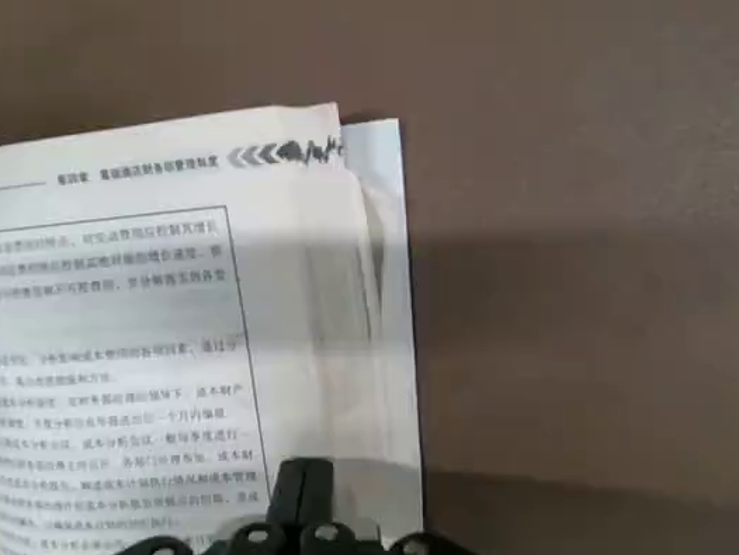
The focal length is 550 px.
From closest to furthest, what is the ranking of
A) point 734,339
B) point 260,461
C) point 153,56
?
1. point 734,339
2. point 260,461
3. point 153,56

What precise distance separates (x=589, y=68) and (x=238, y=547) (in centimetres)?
13.0

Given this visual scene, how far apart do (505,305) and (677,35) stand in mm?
71

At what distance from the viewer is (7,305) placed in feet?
0.505

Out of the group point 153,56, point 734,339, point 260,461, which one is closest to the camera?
point 734,339

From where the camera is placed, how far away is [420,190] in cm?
14.6

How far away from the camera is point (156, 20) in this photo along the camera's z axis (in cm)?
16.9

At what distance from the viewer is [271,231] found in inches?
5.61

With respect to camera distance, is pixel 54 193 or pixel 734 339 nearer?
pixel 734 339

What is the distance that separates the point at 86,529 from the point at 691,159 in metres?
0.192

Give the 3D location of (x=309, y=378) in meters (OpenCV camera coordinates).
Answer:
(-0.016, 0.027, 0.145)

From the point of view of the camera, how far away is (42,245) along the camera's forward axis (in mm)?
151

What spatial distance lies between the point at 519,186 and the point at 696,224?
0.040 metres

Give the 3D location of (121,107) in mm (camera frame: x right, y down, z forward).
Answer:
(-82, -56, 176)

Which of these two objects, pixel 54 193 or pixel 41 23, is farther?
pixel 41 23

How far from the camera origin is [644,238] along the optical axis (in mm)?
130

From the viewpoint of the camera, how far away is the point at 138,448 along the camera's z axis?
15.4cm

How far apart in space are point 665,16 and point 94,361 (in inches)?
6.64

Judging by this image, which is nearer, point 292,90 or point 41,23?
point 292,90

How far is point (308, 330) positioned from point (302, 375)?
12 millimetres

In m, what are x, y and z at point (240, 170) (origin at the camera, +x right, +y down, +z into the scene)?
(-0.034, -0.028, 0.142)

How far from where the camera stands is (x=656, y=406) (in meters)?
0.133

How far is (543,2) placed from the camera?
0.434ft
